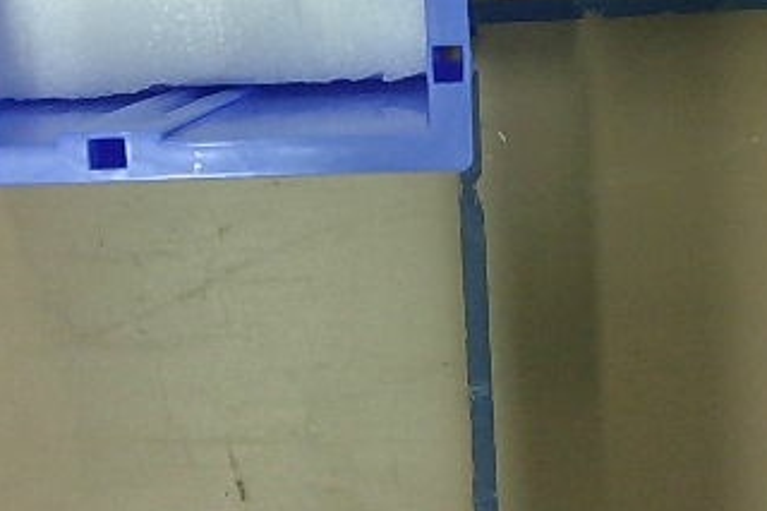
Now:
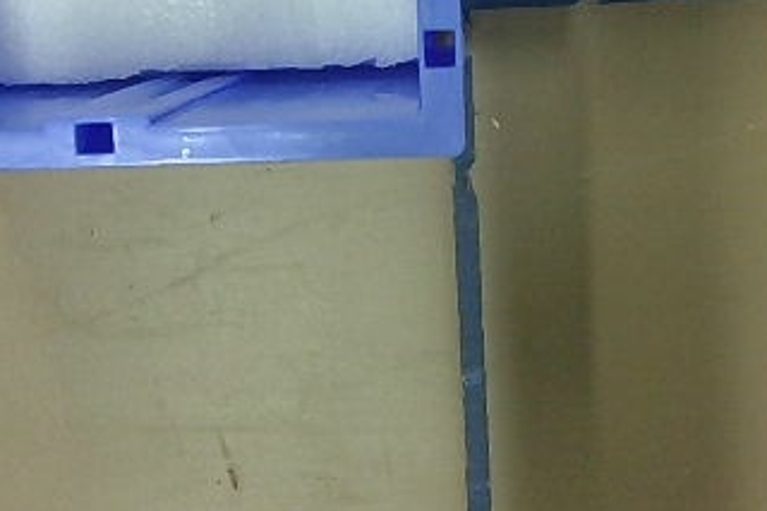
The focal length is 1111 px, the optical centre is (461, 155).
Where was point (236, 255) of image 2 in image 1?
[244, 268]
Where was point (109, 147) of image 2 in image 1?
[121, 162]
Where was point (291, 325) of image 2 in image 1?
[298, 337]
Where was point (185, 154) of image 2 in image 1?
[196, 169]
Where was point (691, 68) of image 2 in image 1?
[696, 82]
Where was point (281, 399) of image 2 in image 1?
[289, 411]
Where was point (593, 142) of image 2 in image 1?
[598, 155]
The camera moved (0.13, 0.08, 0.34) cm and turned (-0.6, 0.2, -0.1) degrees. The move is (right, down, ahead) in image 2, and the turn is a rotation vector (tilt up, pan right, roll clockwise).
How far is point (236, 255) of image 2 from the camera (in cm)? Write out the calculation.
In image 1: (244, 268)
Lens distortion: small
Without the rotation = (244, 268) rotated by (0.6, -0.2, 0.1) degrees = (240, 256)
Disparity in x = 240 - 236 = 4 px, too small to triangulate
Depth by eye ≈ 45.2 cm
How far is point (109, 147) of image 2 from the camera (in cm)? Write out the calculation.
In image 1: (121, 162)
Lens distortion: small
Without the rotation = (121, 162) rotated by (0.6, -0.2, 0.1) degrees = (117, 150)
Disparity in x = 117 - 109 = 8 px, too small to triangulate
Depth by eye ≈ 30.3 cm
